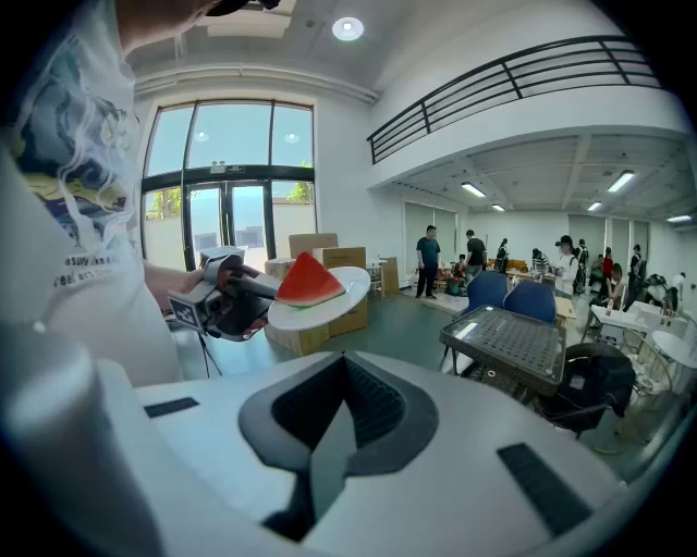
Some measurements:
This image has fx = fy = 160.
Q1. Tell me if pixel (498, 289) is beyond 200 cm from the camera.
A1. No.

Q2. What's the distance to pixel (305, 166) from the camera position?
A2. Around 123.8 in.

